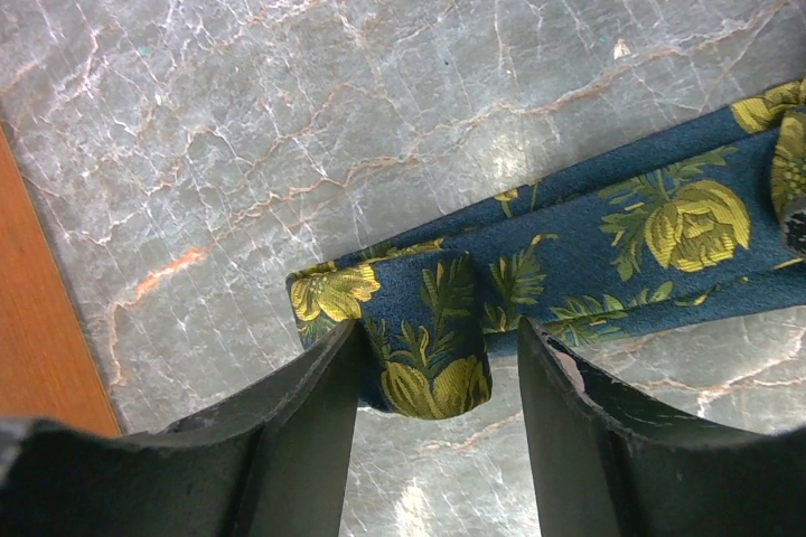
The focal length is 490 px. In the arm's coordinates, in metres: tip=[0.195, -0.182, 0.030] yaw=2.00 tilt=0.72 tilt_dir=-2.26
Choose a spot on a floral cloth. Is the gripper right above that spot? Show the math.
Floral cloth: pixel (627, 248)
Where the gripper would land: (438, 330)
Offset right in the picture ≈ 0.053 m
Offset up in the picture ≈ 0.029 m
Picture right, in the arm's axes = (cos(yaw), sin(yaw)) = (cos(2.00), sin(2.00)) = (-0.416, 0.909)
Picture up, in the arm's axes = (-sin(yaw), cos(yaw)) = (-0.909, -0.416)
Move = offset right × picture right + offset up × picture up = 0.053 × (-0.416, 0.909) + 0.029 × (-0.909, -0.416) = (-0.048, 0.036) m
Goal = tip + move = (0.195, -0.182) + (-0.048, 0.036) = (0.147, -0.146) m
Length of the move = √((-0.048)² + 0.036²) = 0.060 m
Lined up (within 0.02 m)? 0.060 ≥ 0.02, so no
